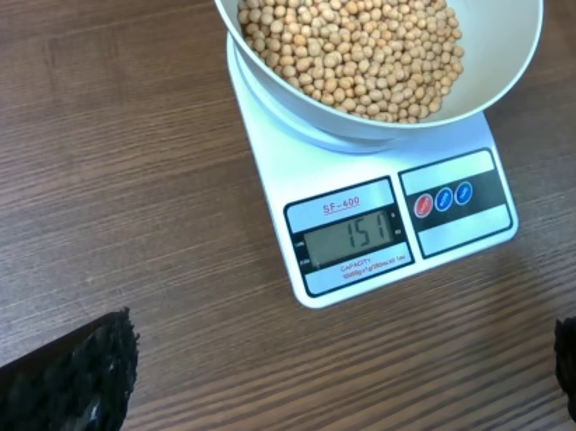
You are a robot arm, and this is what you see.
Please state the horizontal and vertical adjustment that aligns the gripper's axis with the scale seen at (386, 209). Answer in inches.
0.7 inches right, 2.5 inches down
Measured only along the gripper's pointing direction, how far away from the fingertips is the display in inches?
6.0 inches
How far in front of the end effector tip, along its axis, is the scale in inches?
6.6 inches
